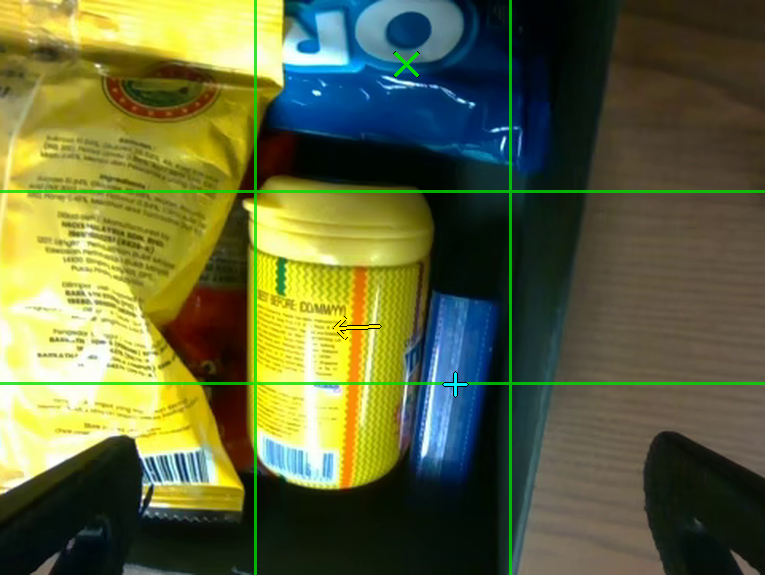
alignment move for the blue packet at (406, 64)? The offset is 0 inches to the right and 3 inches up.
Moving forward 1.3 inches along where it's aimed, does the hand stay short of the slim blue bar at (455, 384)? yes
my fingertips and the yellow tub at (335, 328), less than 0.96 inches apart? no
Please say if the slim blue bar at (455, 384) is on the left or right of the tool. That's right.
